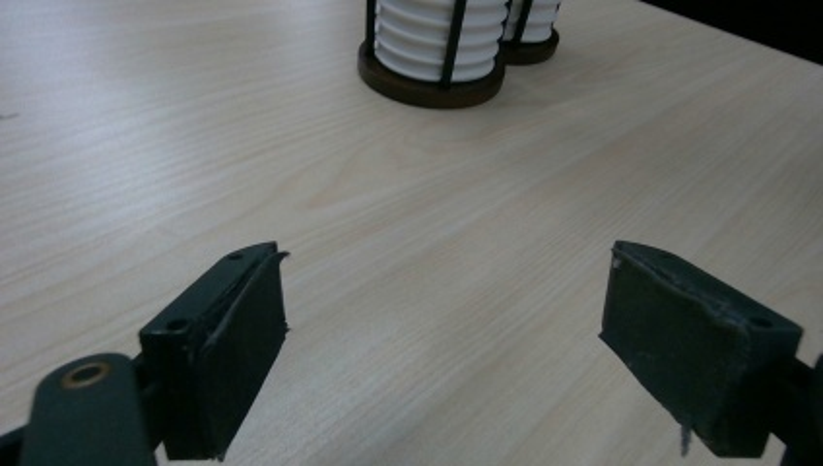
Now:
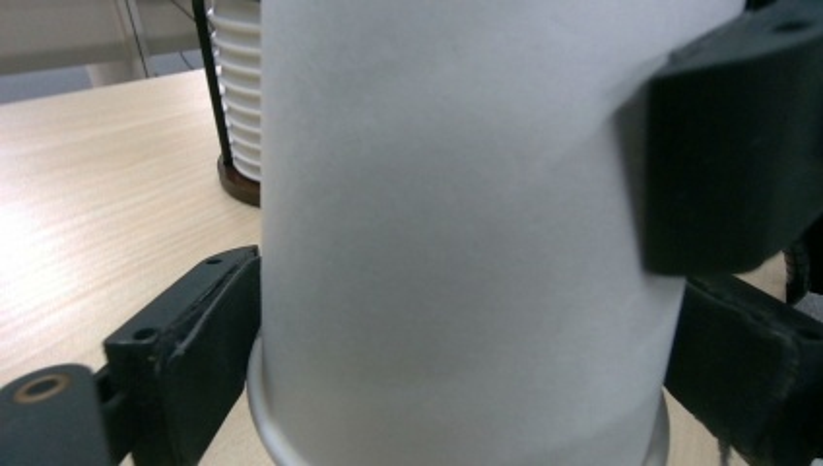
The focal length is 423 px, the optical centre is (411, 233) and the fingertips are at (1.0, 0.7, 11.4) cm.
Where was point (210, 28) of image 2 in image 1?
out of view
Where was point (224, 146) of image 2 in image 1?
[369, 35]
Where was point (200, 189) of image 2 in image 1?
[337, 77]
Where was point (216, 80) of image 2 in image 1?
out of view
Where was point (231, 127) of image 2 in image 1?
[382, 12]
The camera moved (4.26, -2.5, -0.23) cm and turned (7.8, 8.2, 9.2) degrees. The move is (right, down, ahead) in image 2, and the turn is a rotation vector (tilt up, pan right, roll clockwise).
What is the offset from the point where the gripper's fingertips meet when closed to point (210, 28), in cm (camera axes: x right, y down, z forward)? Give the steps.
In image 1: out of view, so can't triangulate
Depth by eye ≈ 24.7 cm
Right of the camera = (x − centre x) × depth / focal length = (210 − 411) × 24.7 / 423 = -11.7 cm
Down from the camera = (y − centre y) × depth / focal length = (28 − 233) × 24.7 / 423 = -12.0 cm
Offset = (right, down, depth) − fingertips = (-11.7, -12.0, 24.7) − (1.0, 0.7, 11.4) = (-12.7, -12.7, 13.3) cm
Between the fingers? no
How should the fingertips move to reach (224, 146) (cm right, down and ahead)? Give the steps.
In image 1: (369, 35)
Lens distortion: small
With the camera's turn undone = (369, 35) rotated by (-7.8, -8.2, -9.2) degrees = (284, 110)
Parallax in x = 284 − 224 = 60 px
Pixels from centre = 284 − 411 = -127 px
Depth = (focal length × move right − pixels from centre × move ahead) / parallax = (423 × 4.26 − (-127) × (-0.23)) / 60 = (1801.98 − 29.21) / 60 = 1772.77 / 60 = 29.5 cm
Right of the camera = (x − centre x) × depth / focal length = (224 − 411) × 29.5 / 423 = -13.0 cm
Down from the camera = (y − centre y) × depth / focal length = (146 − 233) × 29.5 / 423 = -6.1 cm
Offset = (right, down, depth) − fingertips = (-13.0, -6.1, 29.5) − (1.0, 0.7, 11.4) = (-14.0, -6.8, 18.1) cm
Between the fingers? no
